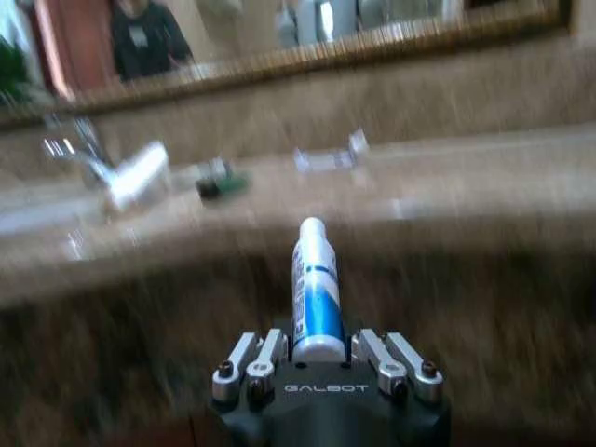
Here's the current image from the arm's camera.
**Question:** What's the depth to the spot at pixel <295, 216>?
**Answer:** 13.3 inches

